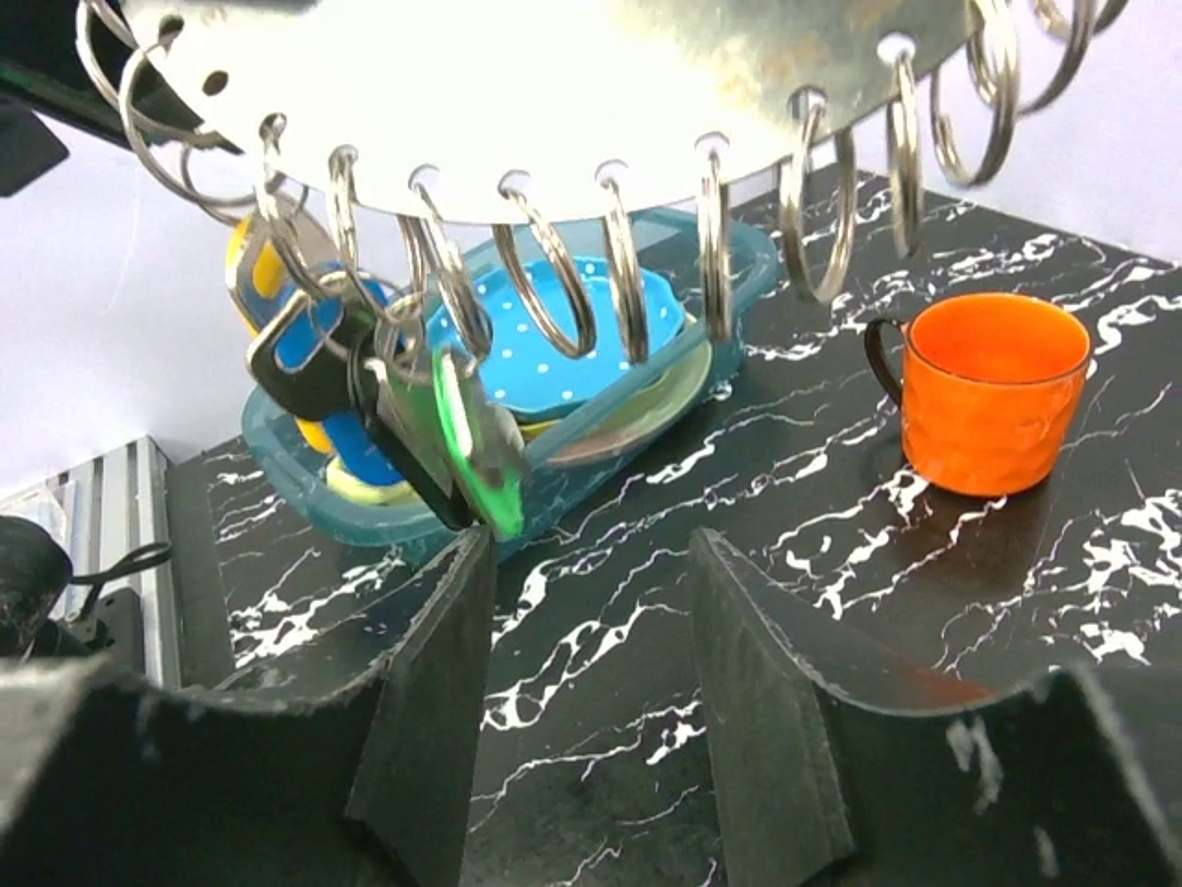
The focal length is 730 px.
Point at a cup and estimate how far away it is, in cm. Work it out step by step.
Position in the image: (994, 361)
Opposite edges: (964, 296), (1017, 490)
Size in pixels = sqrt((1017 - 964)**2 + (490 - 296)**2) = 201 px
Real size ~ 11.3 cm
Depth = focal length * real size / size in pixels = 730 * 11.3 / 201 = 41.0 cm
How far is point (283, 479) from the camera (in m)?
0.426
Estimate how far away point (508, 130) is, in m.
0.082
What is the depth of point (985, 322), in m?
0.411
